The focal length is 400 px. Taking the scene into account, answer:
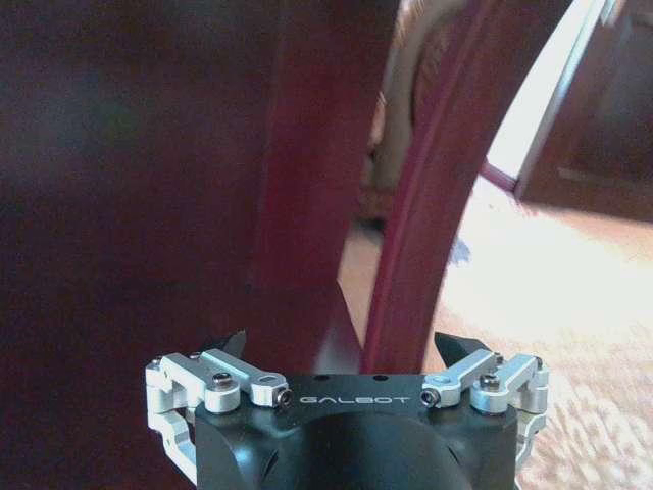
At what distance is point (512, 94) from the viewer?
12.92 inches
